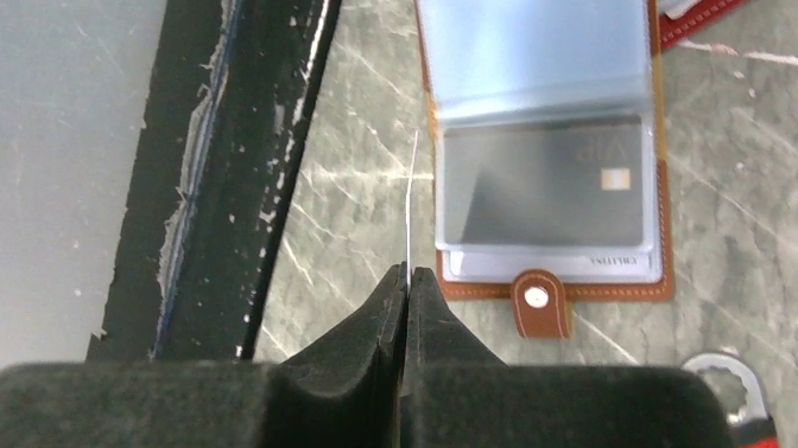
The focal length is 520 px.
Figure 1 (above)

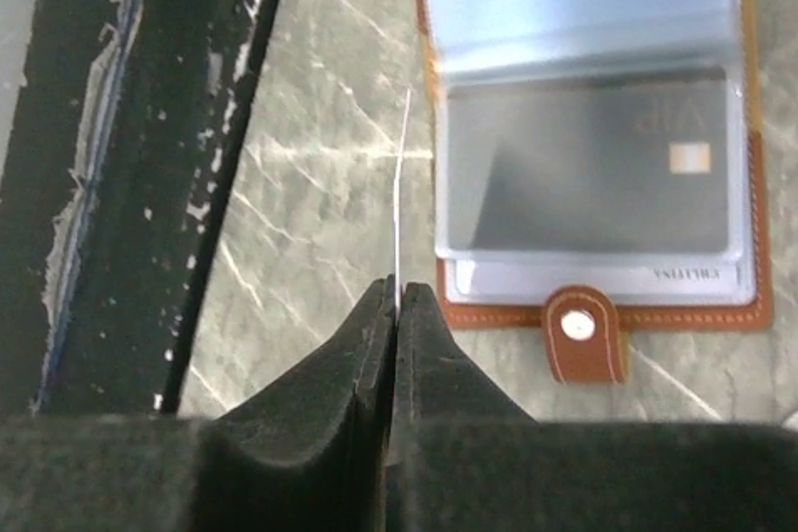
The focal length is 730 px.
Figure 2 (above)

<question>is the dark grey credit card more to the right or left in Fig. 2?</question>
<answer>Right.</answer>
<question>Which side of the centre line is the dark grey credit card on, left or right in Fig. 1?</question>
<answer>Right.</answer>
